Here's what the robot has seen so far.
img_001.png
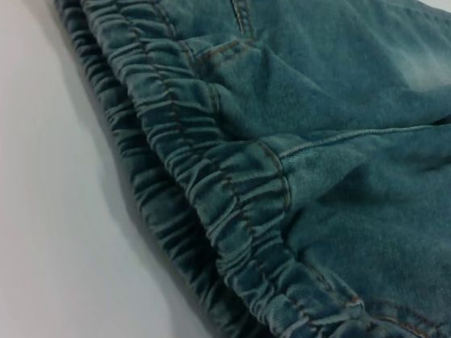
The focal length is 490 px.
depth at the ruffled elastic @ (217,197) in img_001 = 19.1 centimetres
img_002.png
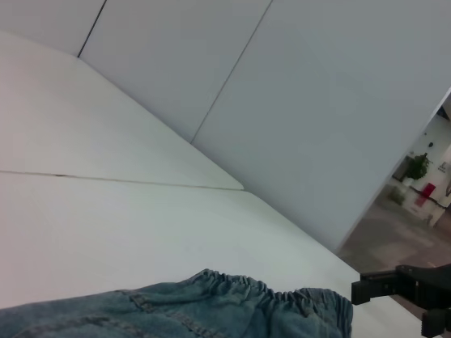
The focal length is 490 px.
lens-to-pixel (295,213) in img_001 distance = 22.8 centimetres
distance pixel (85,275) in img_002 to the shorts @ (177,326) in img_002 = 8.5 centimetres
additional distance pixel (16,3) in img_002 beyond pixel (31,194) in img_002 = 52.8 centimetres
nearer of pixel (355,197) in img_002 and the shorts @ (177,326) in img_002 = the shorts @ (177,326) in img_002
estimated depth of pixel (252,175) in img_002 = 98.0 centimetres
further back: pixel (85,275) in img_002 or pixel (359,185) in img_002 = pixel (359,185) in img_002
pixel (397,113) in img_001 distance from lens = 28.5 centimetres
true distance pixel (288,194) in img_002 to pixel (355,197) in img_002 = 12.7 centimetres
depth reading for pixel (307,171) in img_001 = 21.8 centimetres
